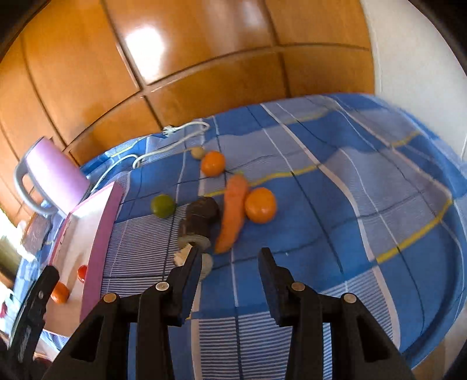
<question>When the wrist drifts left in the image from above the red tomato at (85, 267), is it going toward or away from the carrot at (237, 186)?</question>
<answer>away from</answer>
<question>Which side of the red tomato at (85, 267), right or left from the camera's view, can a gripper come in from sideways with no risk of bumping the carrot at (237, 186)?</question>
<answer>left</answer>
